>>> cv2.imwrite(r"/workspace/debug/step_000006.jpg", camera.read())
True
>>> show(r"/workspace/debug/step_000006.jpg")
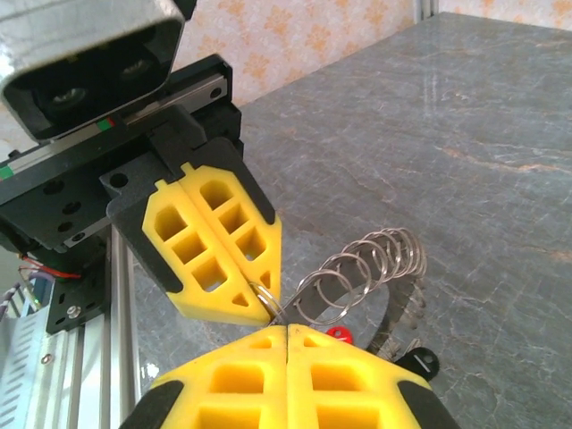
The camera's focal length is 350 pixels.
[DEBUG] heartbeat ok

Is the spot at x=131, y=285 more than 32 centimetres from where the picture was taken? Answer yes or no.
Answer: yes
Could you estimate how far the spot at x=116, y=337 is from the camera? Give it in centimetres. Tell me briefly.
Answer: 35.0 centimetres or so.
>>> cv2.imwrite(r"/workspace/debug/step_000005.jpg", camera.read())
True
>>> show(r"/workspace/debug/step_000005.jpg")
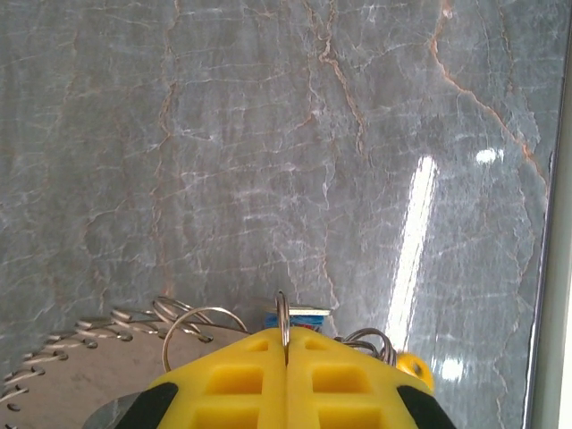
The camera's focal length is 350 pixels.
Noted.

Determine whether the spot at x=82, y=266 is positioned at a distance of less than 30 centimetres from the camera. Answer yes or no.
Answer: yes
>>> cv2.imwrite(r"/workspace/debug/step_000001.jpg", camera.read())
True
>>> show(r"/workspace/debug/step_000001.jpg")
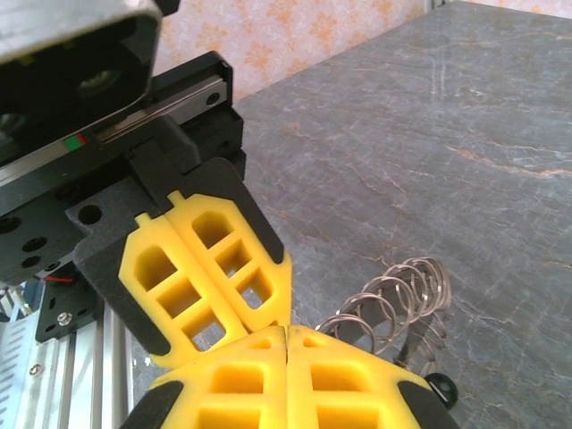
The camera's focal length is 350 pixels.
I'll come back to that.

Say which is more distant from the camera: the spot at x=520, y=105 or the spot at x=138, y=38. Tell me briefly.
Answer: The more distant is the spot at x=520, y=105.
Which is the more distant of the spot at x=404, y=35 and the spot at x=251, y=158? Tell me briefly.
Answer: The more distant is the spot at x=404, y=35.
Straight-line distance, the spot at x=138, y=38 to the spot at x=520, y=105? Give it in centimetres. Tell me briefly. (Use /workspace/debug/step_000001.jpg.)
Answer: Around 46.3 centimetres.
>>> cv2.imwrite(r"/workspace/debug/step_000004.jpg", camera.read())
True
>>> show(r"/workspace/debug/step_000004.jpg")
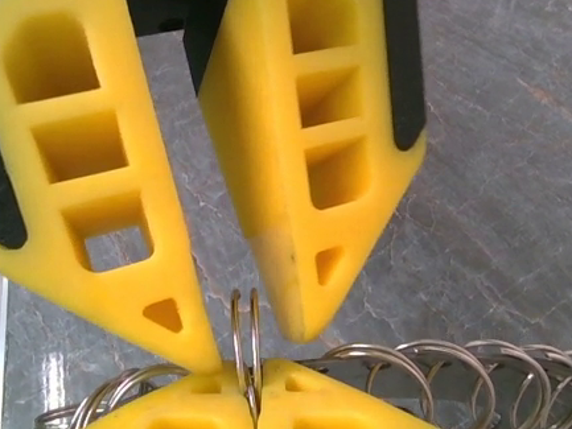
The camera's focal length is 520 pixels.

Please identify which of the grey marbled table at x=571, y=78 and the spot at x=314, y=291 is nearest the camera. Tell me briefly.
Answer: Looks like the spot at x=314, y=291.
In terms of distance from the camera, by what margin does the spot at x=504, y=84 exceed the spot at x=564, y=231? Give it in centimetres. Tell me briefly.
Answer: Roughly 8.3 centimetres.
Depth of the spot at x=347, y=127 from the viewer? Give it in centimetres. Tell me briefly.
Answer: It's about 8.1 centimetres away.
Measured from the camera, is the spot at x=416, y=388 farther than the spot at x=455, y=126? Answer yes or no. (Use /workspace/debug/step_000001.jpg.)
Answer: no
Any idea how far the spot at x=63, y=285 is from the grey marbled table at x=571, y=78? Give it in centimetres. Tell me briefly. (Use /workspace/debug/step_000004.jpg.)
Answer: My estimate is 43.8 centimetres.
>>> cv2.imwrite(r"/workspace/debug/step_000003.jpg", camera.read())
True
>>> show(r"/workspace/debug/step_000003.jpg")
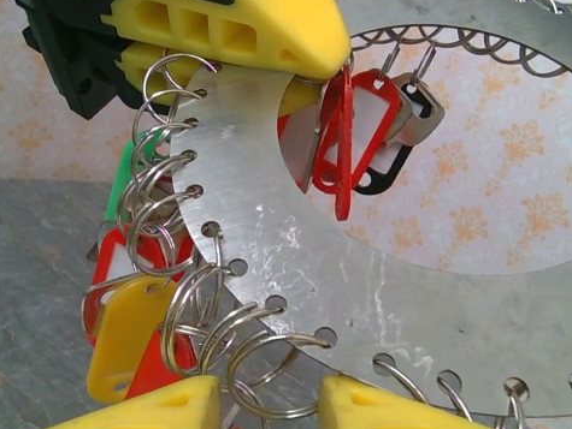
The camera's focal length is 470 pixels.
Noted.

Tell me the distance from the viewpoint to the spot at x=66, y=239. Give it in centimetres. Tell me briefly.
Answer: About 53.5 centimetres.
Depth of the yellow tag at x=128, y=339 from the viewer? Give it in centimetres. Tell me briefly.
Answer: It's about 13.0 centimetres away.
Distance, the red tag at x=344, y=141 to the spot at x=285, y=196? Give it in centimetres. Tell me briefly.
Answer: I'd say 4.4 centimetres.
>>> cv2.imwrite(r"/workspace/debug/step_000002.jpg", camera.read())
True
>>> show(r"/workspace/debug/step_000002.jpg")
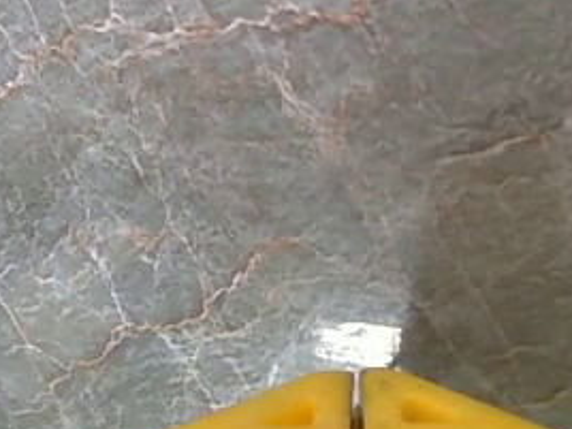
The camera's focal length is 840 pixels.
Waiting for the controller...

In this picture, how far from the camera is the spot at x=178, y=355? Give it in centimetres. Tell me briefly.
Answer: Looks like 12.3 centimetres.
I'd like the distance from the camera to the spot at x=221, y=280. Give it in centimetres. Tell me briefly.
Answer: Somewhere near 11.3 centimetres.
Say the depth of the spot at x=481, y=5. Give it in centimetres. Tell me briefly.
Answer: Approximately 8.1 centimetres.
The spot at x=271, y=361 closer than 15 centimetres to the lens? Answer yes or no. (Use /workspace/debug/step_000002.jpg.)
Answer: yes
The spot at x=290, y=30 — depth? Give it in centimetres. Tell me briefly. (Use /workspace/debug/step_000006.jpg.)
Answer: The spot at x=290, y=30 sits about 69.5 centimetres away.
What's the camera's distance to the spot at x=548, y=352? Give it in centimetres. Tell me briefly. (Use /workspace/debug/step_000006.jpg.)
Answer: Roughly 23.1 centimetres.
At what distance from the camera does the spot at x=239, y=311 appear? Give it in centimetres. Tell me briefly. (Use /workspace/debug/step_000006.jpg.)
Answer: Around 12.5 centimetres.
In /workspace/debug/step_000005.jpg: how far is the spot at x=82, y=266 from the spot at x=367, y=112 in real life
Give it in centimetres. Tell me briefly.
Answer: Straight line: 17.4 centimetres.
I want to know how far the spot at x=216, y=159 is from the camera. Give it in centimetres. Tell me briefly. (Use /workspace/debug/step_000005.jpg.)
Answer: Roughly 19.0 centimetres from the viewpoint.
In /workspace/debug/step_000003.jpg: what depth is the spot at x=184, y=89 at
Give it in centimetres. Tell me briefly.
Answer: 12.6 centimetres, roughly.
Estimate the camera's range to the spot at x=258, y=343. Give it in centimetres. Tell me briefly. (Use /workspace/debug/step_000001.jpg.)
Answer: The camera is 8.1 centimetres from the spot at x=258, y=343.
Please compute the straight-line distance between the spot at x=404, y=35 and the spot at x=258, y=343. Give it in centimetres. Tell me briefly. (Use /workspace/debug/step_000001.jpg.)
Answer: I'd say 68.7 centimetres.
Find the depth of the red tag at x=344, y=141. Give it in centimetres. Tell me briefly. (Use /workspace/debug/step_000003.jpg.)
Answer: 14.2 centimetres or so.
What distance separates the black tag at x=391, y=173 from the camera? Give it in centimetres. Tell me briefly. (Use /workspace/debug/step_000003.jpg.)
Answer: Roughly 18.4 centimetres from the viewpoint.
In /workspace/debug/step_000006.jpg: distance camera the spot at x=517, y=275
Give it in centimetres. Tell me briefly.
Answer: I'd estimate 27.4 centimetres.
